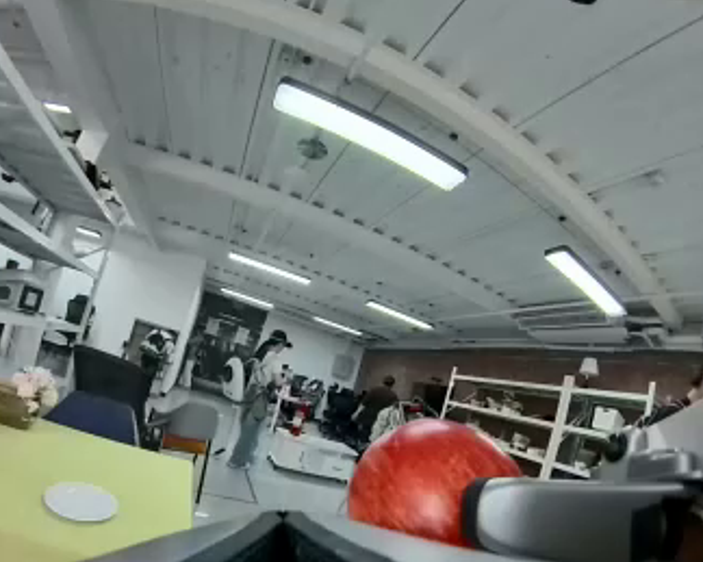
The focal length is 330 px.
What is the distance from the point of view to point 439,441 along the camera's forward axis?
0.402ft

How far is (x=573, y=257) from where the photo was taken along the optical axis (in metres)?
2.38

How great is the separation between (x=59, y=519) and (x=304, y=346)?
542.6cm

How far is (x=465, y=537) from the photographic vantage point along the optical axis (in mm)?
92

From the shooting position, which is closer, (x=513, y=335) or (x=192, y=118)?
(x=192, y=118)

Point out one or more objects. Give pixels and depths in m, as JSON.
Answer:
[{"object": "plate", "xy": [83, 502], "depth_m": 0.407}, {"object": "apple", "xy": [430, 478], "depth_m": 0.110}]

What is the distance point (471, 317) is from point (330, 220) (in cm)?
285.9

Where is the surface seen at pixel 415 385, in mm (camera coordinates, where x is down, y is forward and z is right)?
(1697, 5369, 1111)

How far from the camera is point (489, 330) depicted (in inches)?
209.85

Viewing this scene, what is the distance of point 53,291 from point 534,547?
10.039 feet

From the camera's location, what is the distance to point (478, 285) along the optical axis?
423.7cm

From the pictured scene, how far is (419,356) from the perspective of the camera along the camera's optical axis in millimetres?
5567

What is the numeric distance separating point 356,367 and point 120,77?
5.23 metres

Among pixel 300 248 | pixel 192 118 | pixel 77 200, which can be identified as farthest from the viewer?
pixel 300 248

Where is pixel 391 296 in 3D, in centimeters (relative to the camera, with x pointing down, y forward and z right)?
(24.2, 554.1, 66.4)

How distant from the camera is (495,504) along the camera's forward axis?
0.295 feet

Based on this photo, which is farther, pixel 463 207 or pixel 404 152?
pixel 463 207

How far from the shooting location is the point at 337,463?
355.3 cm
